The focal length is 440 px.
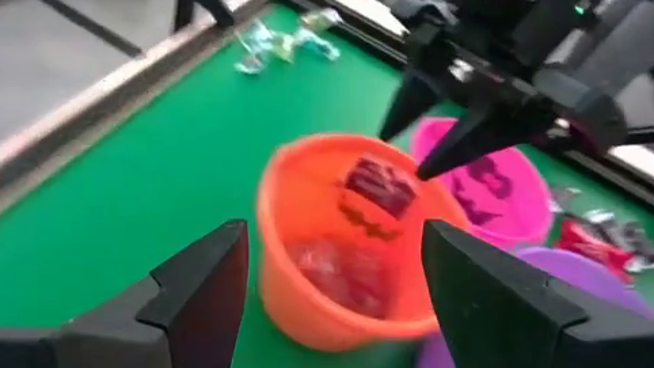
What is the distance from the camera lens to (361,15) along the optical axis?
759 mm

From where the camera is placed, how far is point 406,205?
0.40m

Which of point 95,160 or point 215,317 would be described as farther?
point 95,160

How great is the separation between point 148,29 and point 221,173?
1.73m

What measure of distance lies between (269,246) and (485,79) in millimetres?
166

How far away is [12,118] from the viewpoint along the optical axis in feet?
4.64

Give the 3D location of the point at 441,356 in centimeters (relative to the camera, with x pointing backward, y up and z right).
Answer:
(-35.3, -13.4, 8.9)

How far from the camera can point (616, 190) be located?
2.276 ft

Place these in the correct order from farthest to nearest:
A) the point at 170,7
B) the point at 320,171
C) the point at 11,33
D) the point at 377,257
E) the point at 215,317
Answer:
the point at 170,7, the point at 11,33, the point at 377,257, the point at 320,171, the point at 215,317

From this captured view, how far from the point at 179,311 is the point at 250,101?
51.7 cm

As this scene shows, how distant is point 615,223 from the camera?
0.63m

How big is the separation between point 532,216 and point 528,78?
0.23m

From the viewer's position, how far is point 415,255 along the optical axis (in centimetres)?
39.3

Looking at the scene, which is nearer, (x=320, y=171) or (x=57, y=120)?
(x=320, y=171)

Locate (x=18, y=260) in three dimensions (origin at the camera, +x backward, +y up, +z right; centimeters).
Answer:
(-35.4, -6.4, -25.9)

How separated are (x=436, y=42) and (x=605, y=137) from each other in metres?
0.12

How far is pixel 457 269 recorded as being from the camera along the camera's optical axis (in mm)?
90

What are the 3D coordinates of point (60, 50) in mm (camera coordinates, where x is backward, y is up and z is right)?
(-1664, 531, -1066)

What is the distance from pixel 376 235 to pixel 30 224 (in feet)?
1.03

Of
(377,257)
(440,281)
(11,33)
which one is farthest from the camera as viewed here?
(11,33)

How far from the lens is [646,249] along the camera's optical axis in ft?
2.00

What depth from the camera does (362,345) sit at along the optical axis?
1.342ft

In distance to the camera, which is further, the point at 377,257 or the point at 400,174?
the point at 377,257
